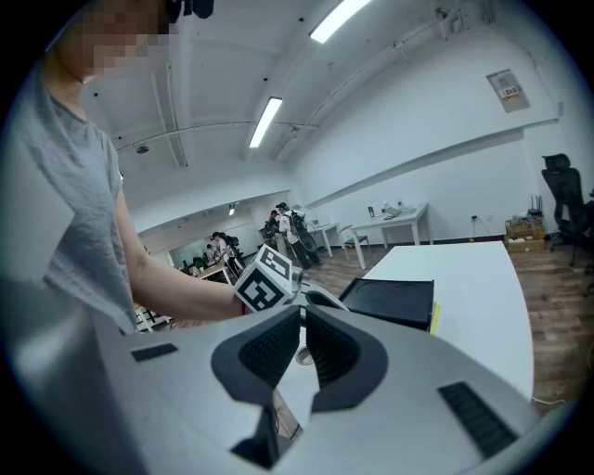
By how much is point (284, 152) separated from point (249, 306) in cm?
405.1

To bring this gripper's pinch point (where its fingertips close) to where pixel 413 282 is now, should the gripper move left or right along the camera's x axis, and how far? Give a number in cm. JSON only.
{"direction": "right", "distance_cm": 31.1}

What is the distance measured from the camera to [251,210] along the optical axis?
552.5 centimetres

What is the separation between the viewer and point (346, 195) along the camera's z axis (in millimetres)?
2933

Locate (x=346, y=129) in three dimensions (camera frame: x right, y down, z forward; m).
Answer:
(0.890, -2.070, 2.257)

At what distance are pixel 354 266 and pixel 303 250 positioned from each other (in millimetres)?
1192

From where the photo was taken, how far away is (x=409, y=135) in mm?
1533

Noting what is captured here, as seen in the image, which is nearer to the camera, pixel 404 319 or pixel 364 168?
pixel 404 319

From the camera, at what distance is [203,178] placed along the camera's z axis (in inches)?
111.57

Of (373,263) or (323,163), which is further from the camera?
(323,163)

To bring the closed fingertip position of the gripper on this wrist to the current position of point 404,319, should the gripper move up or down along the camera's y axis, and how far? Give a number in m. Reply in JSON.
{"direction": "down", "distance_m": 0.116}

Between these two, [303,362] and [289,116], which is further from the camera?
[289,116]

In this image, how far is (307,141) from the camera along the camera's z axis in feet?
10.113

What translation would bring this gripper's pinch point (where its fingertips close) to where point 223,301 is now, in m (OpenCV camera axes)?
(-0.113, 0.049, 0.085)

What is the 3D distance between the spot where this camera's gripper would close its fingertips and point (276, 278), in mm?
68

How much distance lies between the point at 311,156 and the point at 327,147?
537 millimetres

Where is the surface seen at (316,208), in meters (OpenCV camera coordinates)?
(0.433, -0.787, 3.834)

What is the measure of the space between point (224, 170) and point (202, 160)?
1.939ft

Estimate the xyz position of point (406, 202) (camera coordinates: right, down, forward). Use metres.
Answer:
(1.809, -0.583, 2.049)

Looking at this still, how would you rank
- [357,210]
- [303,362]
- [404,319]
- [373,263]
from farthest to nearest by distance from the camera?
[357,210] > [373,263] > [303,362] > [404,319]

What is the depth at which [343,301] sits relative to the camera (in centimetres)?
35.6

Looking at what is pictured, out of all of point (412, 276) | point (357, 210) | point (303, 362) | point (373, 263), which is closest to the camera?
point (303, 362)

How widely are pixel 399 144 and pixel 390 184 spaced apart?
27.15 inches

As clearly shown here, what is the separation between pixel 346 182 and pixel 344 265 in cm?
171.7

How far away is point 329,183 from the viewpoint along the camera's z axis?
3128 millimetres

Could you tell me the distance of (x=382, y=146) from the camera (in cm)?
192.8

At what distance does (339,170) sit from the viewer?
2.792 meters
